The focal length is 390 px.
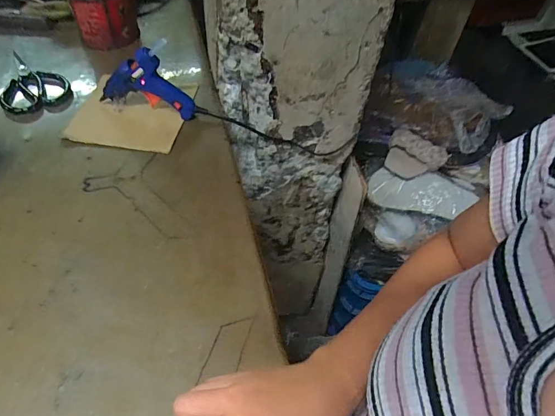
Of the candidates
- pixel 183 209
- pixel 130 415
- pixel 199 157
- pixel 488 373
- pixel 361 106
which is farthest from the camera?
pixel 361 106

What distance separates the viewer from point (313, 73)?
0.526m

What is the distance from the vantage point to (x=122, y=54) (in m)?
0.723

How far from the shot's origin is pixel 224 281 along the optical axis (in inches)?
15.46

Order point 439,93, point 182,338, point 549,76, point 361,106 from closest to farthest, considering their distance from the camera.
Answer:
point 182,338 → point 361,106 → point 439,93 → point 549,76

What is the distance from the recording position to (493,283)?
0.690 ft

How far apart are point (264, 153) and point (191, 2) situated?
1.414 ft

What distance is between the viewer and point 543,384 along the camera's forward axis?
17.2 centimetres

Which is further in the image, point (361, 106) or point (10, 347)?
point (361, 106)

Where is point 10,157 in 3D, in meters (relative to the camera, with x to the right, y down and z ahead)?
(-0.361, -0.069, 0.496)

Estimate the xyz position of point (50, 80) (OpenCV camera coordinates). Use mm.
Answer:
(-364, -204, 600)

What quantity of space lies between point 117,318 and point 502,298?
1.035 ft

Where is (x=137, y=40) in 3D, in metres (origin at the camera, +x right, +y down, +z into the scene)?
(-0.273, -0.324, 0.748)

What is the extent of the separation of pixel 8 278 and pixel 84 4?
0.492 meters

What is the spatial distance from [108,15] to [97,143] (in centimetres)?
27.3

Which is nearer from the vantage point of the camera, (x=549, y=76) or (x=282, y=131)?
(x=282, y=131)

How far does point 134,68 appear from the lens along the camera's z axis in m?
0.519

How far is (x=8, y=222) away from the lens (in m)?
0.425

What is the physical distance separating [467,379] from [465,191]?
66.3 centimetres

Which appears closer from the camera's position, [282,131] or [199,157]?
[199,157]

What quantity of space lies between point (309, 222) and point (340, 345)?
18.36 inches

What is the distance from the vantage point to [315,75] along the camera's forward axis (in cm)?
52.9

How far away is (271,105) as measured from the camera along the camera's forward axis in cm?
54.9
